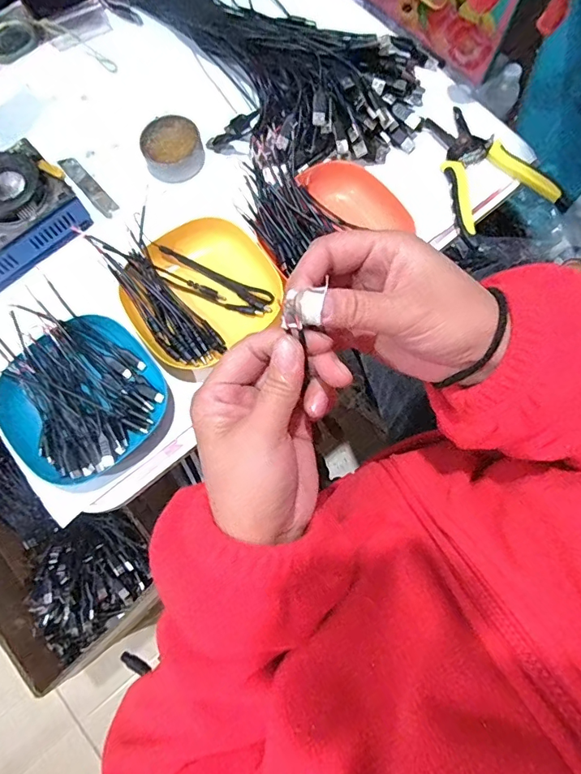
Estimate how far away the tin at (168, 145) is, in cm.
49.9
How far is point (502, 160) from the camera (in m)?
0.48
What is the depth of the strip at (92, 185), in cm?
50.4
